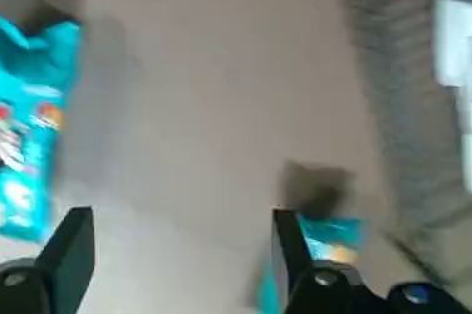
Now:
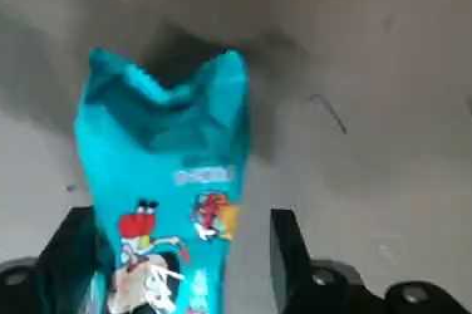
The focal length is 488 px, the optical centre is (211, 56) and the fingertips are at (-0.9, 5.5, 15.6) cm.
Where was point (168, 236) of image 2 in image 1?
[20, 122]
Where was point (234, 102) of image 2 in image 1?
[69, 54]
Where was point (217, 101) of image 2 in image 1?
[59, 51]
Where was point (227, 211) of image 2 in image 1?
[56, 113]
